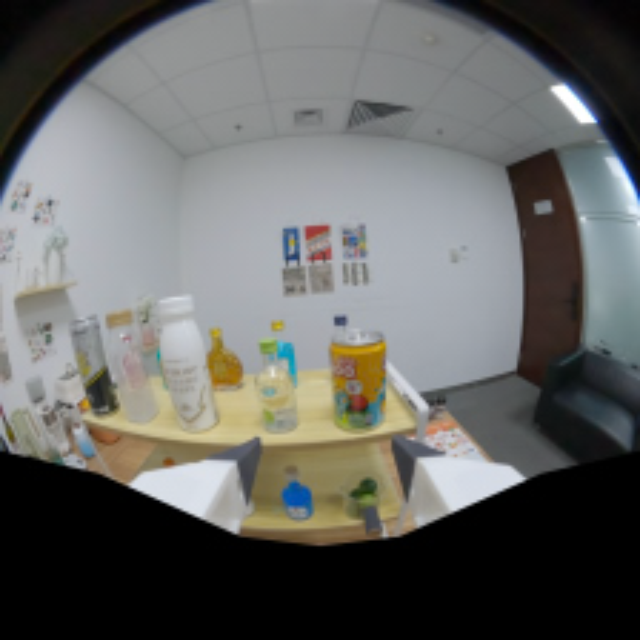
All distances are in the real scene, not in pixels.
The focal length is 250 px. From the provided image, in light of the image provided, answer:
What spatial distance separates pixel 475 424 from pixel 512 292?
1.522 meters

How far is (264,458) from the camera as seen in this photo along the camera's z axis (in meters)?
0.415

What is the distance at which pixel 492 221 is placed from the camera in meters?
1.993

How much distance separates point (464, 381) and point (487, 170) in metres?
2.384

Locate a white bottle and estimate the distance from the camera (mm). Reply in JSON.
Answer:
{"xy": [187, 367], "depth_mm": 224}

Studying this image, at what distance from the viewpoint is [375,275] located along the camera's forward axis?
2043 millimetres

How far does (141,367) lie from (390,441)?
0.666 m

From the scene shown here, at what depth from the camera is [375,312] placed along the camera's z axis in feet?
6.880

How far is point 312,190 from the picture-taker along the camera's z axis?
1.894 m

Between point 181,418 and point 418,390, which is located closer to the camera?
point 181,418

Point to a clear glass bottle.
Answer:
(278, 392)

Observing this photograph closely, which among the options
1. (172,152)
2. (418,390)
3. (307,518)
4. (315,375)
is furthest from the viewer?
(418,390)

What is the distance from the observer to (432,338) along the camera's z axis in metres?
2.171

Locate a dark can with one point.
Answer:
(92,367)

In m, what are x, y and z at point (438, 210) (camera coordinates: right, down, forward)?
(1.097, -1.038, 1.960)

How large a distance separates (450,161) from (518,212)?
103.6 centimetres

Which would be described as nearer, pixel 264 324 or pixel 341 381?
pixel 341 381

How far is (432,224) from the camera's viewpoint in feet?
6.505

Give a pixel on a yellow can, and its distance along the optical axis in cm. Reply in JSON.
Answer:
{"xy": [358, 378], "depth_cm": 21.8}

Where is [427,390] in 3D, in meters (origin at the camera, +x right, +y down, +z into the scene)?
(1.065, 0.680, 2.265)

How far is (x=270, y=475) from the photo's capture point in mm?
369

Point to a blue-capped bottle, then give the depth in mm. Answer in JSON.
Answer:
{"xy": [295, 498], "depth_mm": 263}
